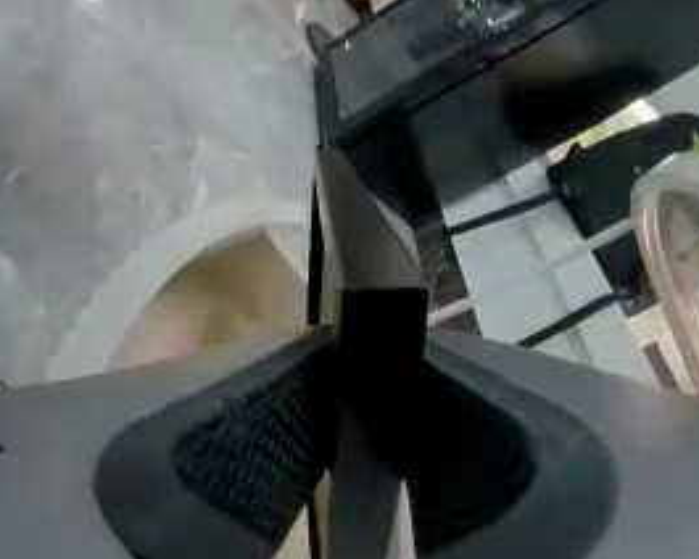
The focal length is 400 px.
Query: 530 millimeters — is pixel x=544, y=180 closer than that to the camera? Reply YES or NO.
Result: NO.
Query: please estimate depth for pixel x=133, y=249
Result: 393 millimeters.
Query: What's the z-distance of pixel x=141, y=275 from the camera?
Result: 178 millimeters.
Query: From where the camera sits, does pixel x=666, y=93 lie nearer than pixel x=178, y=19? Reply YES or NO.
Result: NO.
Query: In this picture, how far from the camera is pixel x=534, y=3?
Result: 599 millimeters.
